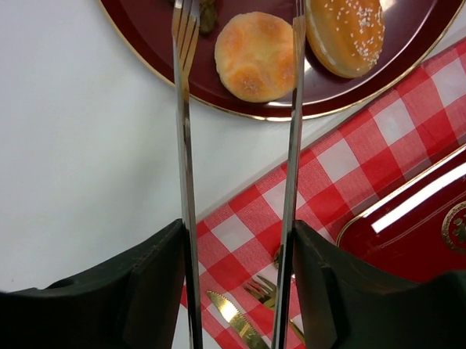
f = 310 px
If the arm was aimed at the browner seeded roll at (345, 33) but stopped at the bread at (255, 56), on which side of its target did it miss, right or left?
left

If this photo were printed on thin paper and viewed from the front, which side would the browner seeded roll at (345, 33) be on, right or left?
right

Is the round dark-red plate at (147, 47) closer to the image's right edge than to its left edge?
no

